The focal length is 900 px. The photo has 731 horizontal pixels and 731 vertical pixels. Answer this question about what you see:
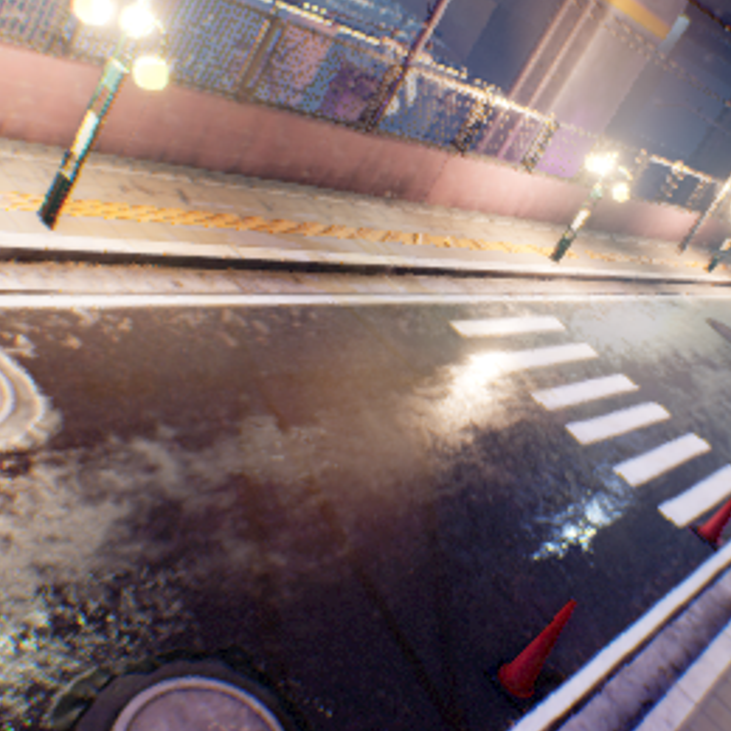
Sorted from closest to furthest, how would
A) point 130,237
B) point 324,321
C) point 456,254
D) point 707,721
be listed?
point 707,721
point 130,237
point 324,321
point 456,254

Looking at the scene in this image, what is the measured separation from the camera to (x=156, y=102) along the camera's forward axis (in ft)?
35.2

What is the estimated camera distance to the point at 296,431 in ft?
27.7

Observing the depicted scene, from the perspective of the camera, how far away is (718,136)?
29.0m

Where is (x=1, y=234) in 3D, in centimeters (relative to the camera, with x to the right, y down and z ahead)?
(-307, -120, 842)

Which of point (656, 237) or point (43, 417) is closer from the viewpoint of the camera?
point (43, 417)

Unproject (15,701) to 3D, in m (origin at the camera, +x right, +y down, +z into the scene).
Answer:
(-1.70, 1.66, 5.24)

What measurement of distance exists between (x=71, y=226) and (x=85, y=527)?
148 inches

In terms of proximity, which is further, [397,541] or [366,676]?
[397,541]

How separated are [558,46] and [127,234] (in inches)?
532

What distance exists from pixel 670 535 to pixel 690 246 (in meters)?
19.0

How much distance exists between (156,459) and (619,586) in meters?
4.57

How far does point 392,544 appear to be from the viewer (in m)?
7.74

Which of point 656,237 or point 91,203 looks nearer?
point 91,203

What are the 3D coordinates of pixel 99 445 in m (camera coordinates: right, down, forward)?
(-1.85, 0.52, 7.12)

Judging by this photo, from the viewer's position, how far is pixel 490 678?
272 inches

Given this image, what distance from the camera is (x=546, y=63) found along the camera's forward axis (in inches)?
779

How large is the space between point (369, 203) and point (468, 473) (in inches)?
249

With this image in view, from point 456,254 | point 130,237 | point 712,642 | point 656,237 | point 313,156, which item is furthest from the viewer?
point 656,237

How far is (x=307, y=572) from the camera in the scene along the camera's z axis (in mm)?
7001

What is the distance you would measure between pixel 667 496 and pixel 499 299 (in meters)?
4.46

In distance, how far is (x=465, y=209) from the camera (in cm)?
1676

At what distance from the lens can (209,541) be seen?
6.81m
